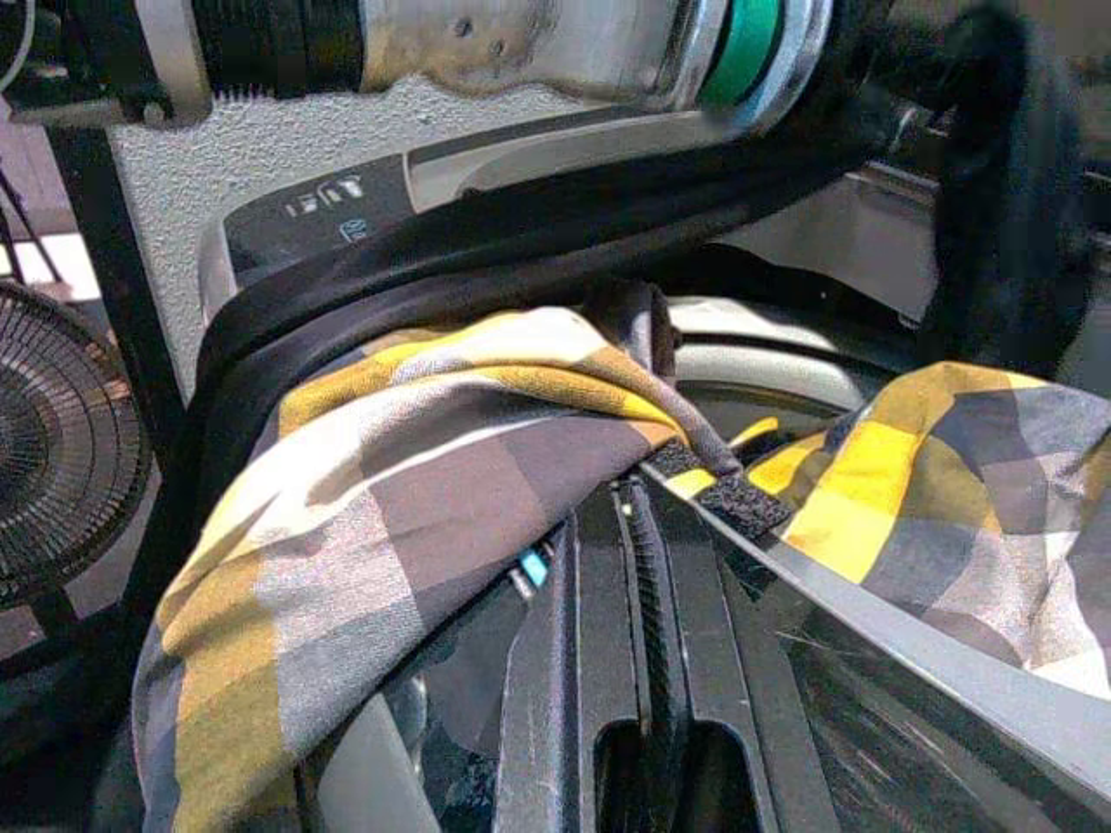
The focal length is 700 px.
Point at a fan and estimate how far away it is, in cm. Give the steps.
Position in the image: (75, 459)
Edges: (74, 314), (74, 577)
Apparent size = 577 - 314 = 263 px
Physical size: about 26.1 cm
Distance = focal length * physical size / apparent size = 700 * 26.1 / 263 = 69.5 cm
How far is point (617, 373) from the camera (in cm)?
14.1
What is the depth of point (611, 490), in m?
0.11
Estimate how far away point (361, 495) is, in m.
0.13
